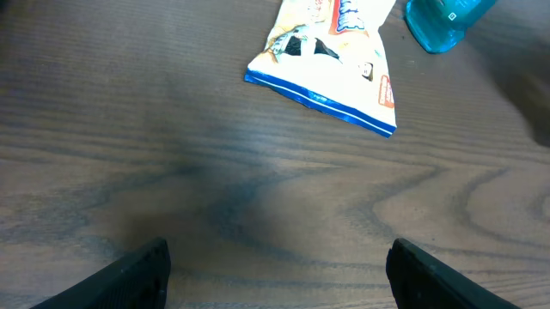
Input: Distance from the jaw tips to the bottle at column 438, row 18 along the approach axis in centimetres?
Output: Around 26.7 centimetres
Input: The bottle at column 438, row 18: lateral and vertical shift needed to align the TCP in centimetres?
Output: Right 17.7 centimetres, then up 7.3 centimetres
